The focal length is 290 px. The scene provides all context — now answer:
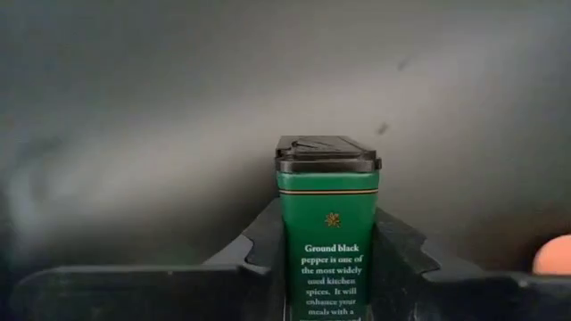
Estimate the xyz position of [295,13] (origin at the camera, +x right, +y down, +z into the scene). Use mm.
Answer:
(5, -96, 184)

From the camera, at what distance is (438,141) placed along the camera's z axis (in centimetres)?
20.0

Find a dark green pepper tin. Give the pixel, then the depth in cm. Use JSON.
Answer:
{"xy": [329, 233], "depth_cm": 7.8}

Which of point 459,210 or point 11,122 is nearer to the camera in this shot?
point 11,122

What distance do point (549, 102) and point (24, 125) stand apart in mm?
350

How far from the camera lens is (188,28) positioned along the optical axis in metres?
0.171

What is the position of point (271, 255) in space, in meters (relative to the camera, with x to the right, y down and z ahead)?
(-0.004, 0.020, 0.064)

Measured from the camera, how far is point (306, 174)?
0.245 ft

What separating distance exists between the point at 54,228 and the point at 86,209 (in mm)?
18

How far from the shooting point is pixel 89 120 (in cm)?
15.8

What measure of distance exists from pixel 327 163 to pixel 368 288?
3.7 cm

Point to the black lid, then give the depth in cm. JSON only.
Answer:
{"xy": [327, 154], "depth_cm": 7.4}

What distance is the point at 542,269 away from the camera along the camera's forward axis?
0.149 metres

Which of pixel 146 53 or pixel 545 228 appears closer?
pixel 146 53

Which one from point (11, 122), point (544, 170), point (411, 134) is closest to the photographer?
point (11, 122)

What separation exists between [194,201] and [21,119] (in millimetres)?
99

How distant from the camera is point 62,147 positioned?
155mm

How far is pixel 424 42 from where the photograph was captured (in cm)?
20.2

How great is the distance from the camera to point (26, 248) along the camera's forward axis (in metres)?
0.149
